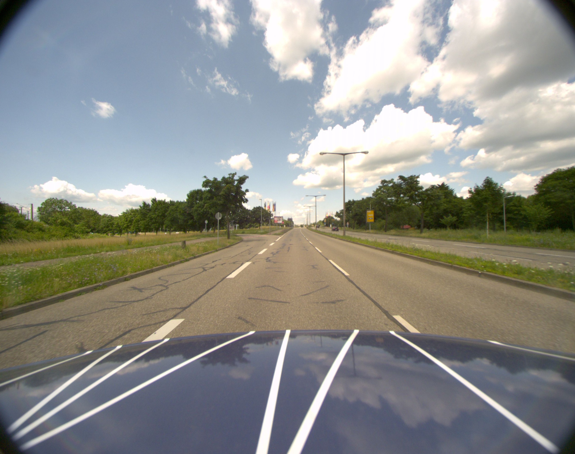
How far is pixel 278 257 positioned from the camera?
440 inches

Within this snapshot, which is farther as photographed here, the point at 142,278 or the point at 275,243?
the point at 275,243

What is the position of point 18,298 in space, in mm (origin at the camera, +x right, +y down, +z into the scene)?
(-5760, 1470, 4314)

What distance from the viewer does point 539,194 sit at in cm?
2854

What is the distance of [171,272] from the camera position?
8302mm

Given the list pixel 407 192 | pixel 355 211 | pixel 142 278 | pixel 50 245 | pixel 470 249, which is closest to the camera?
pixel 142 278

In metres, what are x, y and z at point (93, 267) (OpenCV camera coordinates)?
(-6.57, 1.30, 6.81)

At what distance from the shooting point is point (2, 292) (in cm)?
449

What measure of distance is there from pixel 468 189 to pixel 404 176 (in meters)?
25.6

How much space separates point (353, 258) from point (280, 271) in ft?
14.5

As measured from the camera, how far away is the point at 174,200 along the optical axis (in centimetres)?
7009

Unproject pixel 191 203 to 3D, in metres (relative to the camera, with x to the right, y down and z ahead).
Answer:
(-24.05, -6.47, 50.16)

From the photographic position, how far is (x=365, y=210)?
171 feet

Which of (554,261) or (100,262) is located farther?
(554,261)

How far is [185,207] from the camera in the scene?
167 ft

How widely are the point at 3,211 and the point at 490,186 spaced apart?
6538 cm

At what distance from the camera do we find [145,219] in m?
75.2

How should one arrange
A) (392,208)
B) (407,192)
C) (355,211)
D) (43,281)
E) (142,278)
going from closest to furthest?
(43,281)
(142,278)
(407,192)
(392,208)
(355,211)

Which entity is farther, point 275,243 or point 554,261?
point 275,243

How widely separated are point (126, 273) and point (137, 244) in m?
12.7

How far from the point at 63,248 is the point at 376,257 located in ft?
60.2

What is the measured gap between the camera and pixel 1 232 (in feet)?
113

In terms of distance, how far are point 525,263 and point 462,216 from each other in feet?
173
